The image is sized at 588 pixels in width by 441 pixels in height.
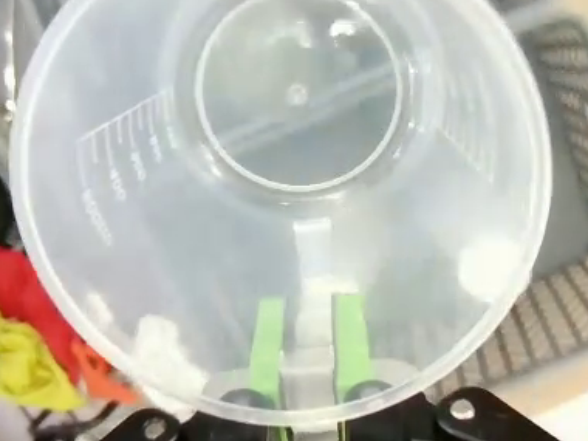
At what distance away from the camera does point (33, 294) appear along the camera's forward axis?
138.5 centimetres

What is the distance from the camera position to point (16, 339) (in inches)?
54.14

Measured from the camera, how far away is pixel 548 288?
430 millimetres

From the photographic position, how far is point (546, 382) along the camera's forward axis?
19.34 inches

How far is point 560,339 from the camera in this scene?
1.182 ft

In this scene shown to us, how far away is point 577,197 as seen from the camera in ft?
1.39
